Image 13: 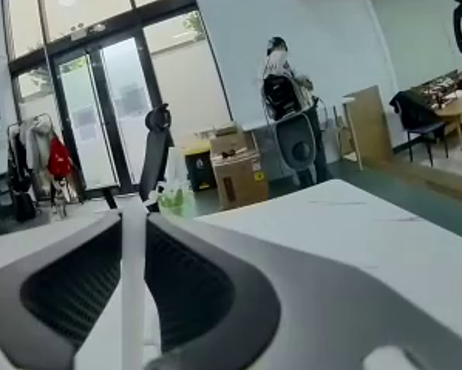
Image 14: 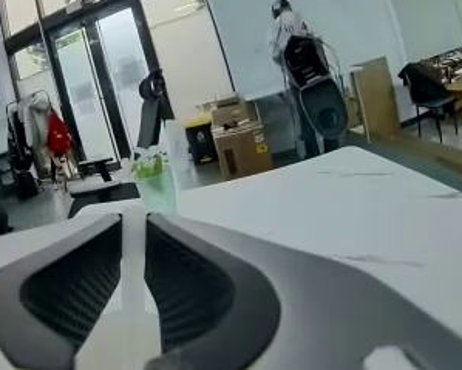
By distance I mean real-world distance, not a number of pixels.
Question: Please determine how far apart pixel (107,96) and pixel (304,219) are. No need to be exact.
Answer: 325 centimeters

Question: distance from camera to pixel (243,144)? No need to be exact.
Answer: 225 centimeters

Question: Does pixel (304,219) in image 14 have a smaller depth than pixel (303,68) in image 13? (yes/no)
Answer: Yes

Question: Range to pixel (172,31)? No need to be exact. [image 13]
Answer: 269 centimeters

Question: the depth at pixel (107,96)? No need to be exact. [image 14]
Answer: 279 centimeters

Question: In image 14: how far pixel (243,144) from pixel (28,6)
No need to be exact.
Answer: 390 centimeters

